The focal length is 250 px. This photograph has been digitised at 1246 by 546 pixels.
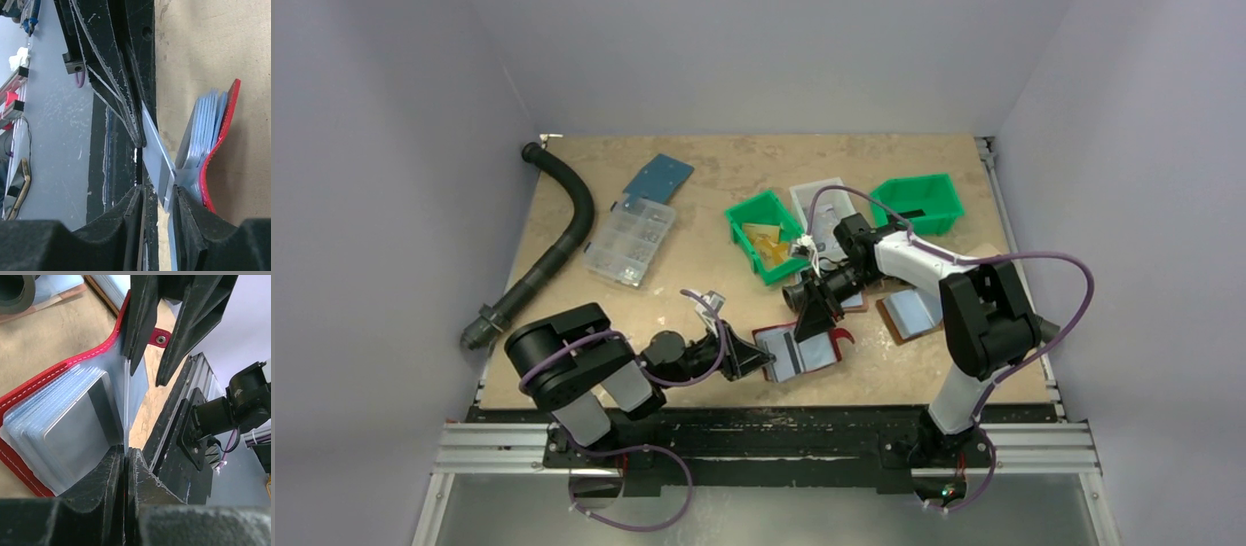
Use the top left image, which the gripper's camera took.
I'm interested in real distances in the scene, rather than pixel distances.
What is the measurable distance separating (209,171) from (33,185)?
46.4 cm

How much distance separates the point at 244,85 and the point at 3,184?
1.062m

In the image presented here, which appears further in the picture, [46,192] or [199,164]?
[46,192]

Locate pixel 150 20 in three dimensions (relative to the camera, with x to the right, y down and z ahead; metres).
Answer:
(0.011, -0.079, 0.168)

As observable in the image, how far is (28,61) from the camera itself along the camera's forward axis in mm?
801

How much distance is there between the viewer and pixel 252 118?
8.20 inches

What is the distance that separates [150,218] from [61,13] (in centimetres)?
22.5

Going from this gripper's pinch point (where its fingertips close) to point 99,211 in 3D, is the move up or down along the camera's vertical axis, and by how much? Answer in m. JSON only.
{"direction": "down", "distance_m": 0.072}

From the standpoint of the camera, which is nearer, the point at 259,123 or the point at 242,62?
the point at 259,123

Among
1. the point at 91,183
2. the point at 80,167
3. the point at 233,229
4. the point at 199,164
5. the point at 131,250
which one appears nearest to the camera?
the point at 233,229

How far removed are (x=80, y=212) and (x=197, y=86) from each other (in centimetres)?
27.2

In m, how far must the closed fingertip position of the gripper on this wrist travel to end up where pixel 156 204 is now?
0.145

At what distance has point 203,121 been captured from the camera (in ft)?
0.528

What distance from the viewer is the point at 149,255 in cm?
27.8

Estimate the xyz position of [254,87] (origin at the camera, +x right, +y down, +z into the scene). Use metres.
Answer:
(0.108, -0.043, 0.211)

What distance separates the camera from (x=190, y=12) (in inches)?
11.55

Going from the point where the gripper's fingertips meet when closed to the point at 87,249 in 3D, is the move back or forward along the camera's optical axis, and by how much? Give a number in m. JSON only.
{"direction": "back", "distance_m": 0.100}

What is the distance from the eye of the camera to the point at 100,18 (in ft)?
0.524

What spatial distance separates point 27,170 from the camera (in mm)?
606

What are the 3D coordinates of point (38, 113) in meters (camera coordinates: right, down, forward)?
(-0.243, -0.055, 0.645)

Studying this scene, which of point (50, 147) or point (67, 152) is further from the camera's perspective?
point (50, 147)

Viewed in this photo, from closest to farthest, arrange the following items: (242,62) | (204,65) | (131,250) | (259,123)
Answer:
(131,250) < (259,123) < (242,62) < (204,65)

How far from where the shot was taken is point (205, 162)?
147mm

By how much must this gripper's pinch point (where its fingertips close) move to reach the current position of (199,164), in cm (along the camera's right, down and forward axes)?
(2.7, -2.0, 0.7)

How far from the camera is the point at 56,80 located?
586 millimetres

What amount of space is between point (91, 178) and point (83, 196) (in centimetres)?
3.7

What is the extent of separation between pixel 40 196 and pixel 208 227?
0.522 metres
